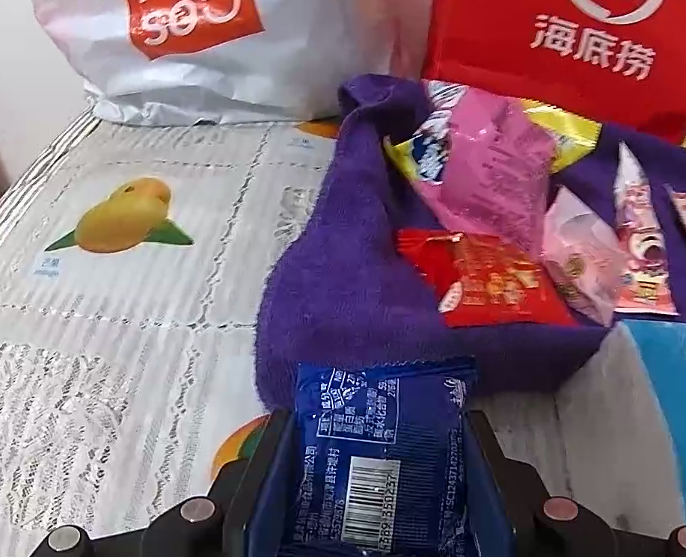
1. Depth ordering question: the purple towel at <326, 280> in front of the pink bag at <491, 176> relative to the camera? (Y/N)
Y
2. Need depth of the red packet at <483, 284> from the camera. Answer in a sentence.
The z-distance from the camera to the red packet at <483, 284> is 157 millimetres.
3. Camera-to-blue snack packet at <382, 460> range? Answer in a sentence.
The z-distance from the camera to the blue snack packet at <382, 460> is 105 millimetres.
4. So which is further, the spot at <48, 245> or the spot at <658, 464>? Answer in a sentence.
Seen from the camera, of the spot at <48, 245> and the spot at <658, 464> the further one is the spot at <48, 245>.
